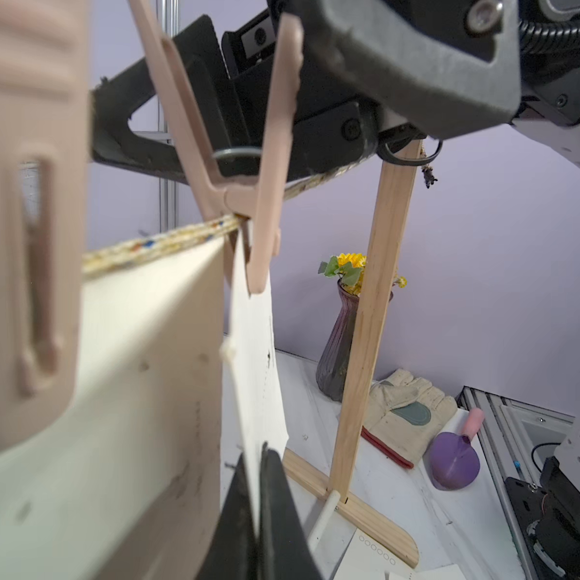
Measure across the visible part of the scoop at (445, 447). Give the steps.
Real span ≈ 7.5 cm
Opposite edges: (429, 446), (474, 450)
Apparent span = sqrt((474 - 429)^2 + (450 - 446)^2) = 45 px
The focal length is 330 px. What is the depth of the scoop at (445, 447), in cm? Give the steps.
Depth = focal length * real span / apparent span = 330 * 7.5 / 45 = 55.0 cm
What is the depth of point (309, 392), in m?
0.649
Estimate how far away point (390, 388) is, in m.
0.662
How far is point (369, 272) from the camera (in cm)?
33.3
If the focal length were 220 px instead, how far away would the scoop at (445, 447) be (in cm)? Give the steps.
Depth = focal length * real span / apparent span = 220 * 7.5 / 45 = 36.7 cm
